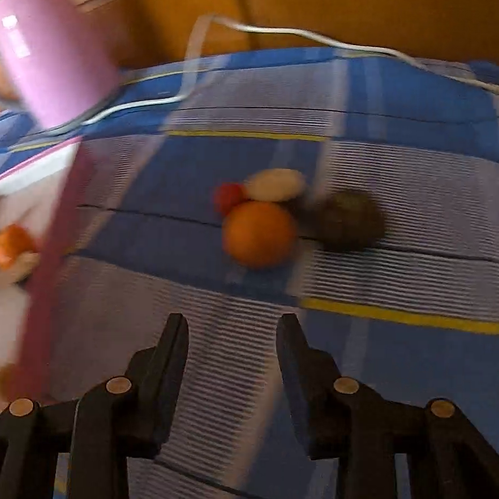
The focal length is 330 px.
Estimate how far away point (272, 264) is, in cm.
19.6
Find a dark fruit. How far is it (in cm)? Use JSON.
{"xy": [349, 219], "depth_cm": 18.5}
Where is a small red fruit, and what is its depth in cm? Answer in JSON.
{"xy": [229, 197], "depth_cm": 22.5}
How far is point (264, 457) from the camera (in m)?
0.129
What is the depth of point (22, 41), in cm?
32.1
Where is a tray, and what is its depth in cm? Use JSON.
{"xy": [51, 246], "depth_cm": 23.1}
